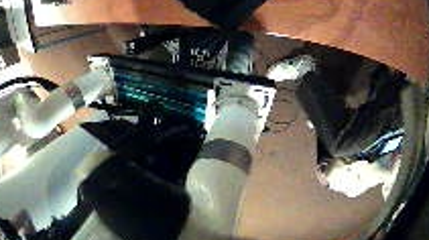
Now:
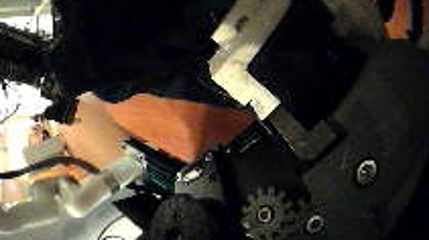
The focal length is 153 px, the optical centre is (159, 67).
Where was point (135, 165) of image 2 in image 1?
[102, 78]
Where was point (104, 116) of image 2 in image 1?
hidden
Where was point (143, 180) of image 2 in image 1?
[112, 96]
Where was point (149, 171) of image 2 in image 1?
[117, 82]
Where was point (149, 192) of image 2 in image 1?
[122, 113]
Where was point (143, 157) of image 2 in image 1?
[108, 63]
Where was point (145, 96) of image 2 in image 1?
out of view
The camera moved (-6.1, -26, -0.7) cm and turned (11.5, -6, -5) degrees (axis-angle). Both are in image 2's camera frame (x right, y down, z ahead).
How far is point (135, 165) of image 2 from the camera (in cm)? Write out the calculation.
Same point in image 1: (102, 78)
Lens distortion: too large to triangulate
Depth by eye: about 52.3 cm
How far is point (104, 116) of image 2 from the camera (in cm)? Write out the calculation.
Same point in image 1: hidden, so can't triangulate
Depth by eye: about 220.7 cm
